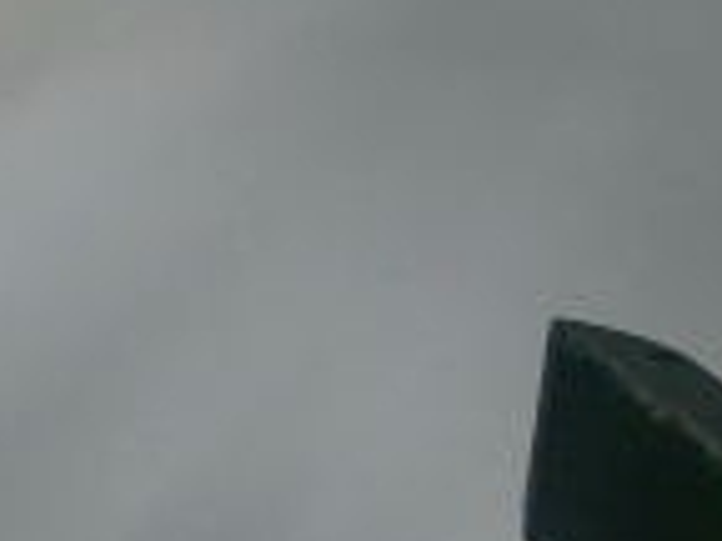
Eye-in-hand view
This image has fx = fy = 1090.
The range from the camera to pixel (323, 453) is 221 millimetres.
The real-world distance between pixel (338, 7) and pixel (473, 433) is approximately 138 millimetres.
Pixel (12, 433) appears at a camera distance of 204 millimetres.
